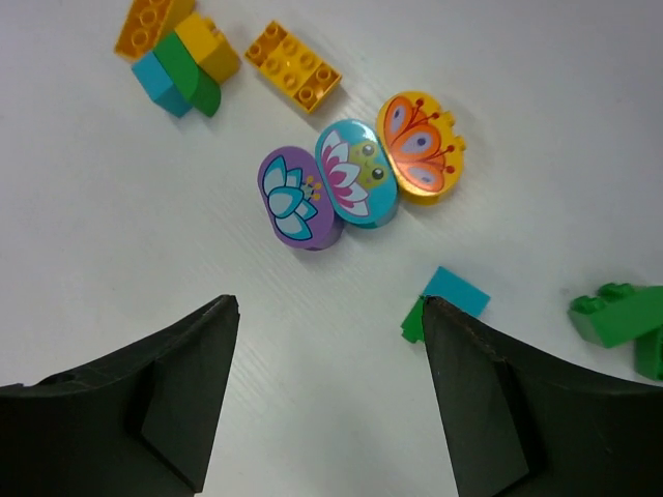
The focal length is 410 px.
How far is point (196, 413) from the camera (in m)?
0.107
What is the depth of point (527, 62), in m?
0.247
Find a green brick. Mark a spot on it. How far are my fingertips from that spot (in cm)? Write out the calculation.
Where the fingertips would meet: at (328, 304), depth: about 14.9 cm
Green brick: at (194, 83), depth: about 25.9 cm
Ahead = object depth - fingertip depth = 25.9 - 14.9 = 11.0 cm
Right of the fingertips: about -8.5 cm
Down from the fingertips: about -12.5 cm
Total distance = sqrt(ahead^2 + right^2 + down^2) = sqrt(11.0^2 + (-8.5)^2 + (-12.5)^2) = 18.7 cm
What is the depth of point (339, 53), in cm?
27.3
